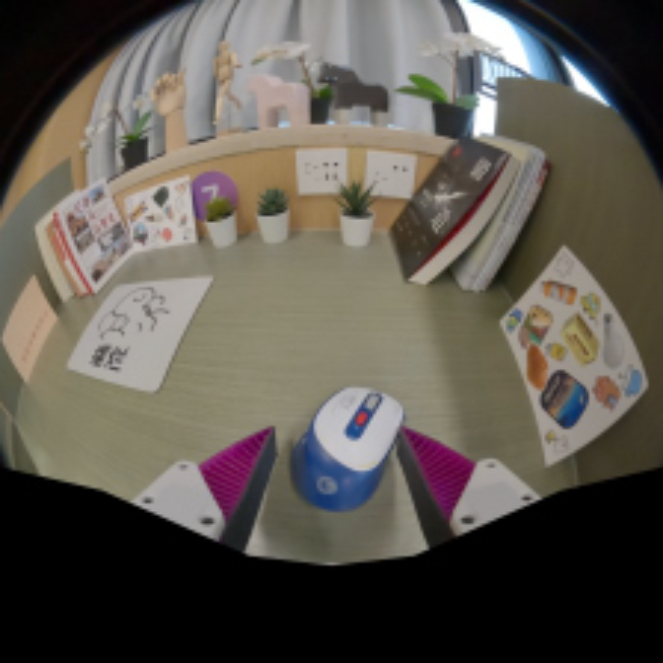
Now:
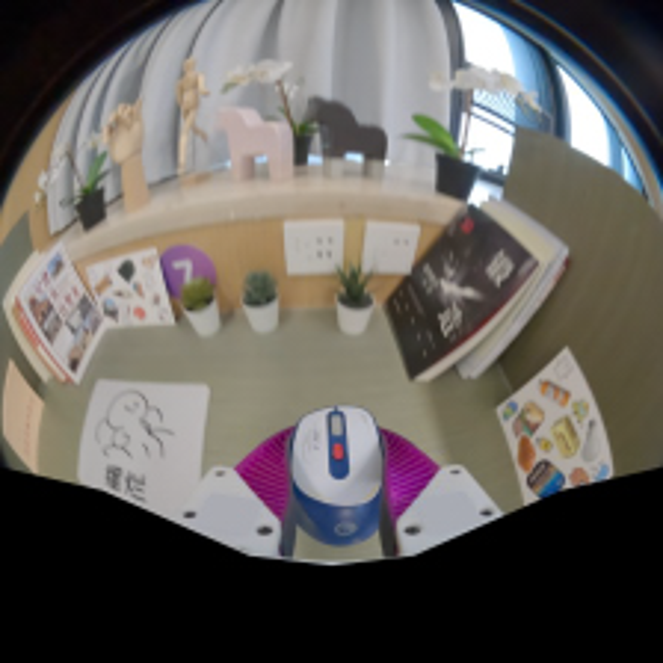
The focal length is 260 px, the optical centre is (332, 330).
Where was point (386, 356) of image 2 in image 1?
[384, 264]
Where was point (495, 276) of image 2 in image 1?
[477, 175]
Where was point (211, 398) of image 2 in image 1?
[212, 284]
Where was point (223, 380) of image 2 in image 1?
[227, 273]
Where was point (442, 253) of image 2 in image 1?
[437, 175]
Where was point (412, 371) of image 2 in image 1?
[407, 272]
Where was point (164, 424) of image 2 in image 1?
[163, 306]
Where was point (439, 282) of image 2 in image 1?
[433, 197]
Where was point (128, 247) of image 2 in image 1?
[165, 176]
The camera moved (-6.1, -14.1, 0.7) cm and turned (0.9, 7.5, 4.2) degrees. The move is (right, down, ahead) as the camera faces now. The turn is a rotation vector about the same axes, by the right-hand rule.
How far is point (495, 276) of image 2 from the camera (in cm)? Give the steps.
Match in image 1: (477, 175)
Lens distortion: too large to triangulate
Estimated depth ~ 26.6 cm
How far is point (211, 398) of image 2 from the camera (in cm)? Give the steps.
Match in image 1: (212, 284)
Lens distortion: too large to triangulate
Estimated depth ~ 32.6 cm
